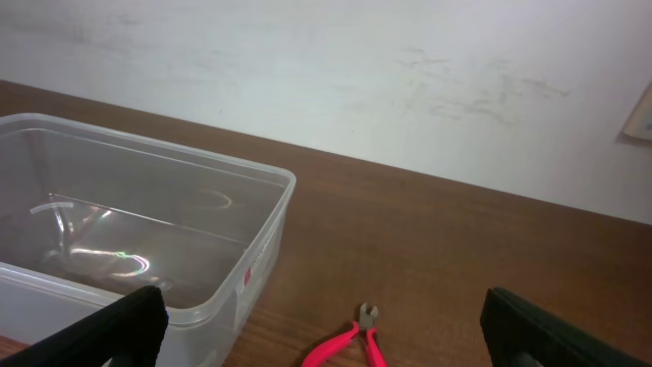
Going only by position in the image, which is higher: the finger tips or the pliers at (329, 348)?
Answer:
the finger tips
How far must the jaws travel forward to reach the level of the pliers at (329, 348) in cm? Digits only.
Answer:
12.1
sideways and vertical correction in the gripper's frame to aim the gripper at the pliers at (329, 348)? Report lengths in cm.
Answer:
right 0.5, down 16.9
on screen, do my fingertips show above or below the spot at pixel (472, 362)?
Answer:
above
